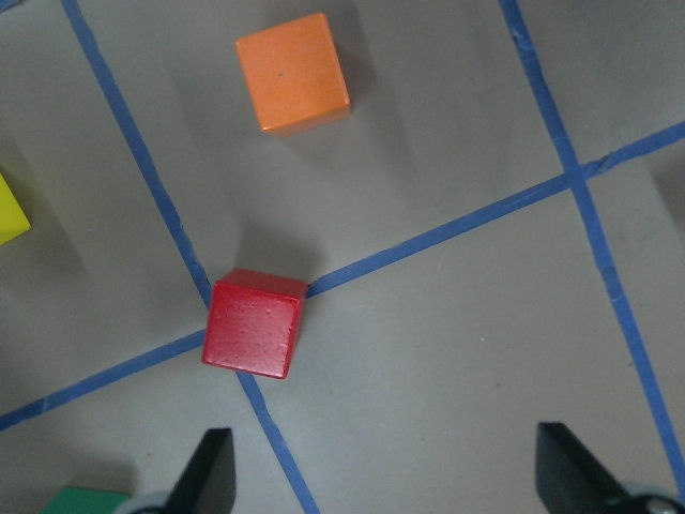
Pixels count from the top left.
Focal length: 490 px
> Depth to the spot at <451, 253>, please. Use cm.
31.9 centimetres from the camera.
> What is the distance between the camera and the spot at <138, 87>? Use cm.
I'd say 30.6 centimetres.
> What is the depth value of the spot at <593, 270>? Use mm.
The depth is 319 millimetres.
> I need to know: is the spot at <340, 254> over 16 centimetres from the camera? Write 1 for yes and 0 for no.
1
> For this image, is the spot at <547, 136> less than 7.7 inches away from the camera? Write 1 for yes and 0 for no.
0
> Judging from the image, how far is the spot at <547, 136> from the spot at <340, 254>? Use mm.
Best guess: 148 millimetres.
